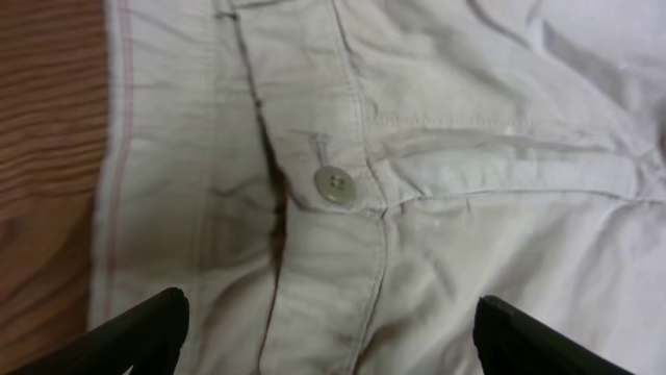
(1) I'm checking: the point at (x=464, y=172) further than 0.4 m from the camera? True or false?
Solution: False.
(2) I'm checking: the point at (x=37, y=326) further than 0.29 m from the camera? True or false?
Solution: False.
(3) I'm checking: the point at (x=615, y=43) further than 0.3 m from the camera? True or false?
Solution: False.
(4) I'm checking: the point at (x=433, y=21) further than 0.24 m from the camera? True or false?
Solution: False.
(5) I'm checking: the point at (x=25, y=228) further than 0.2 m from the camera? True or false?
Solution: False.
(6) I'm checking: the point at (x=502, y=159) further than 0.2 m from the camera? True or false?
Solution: False.
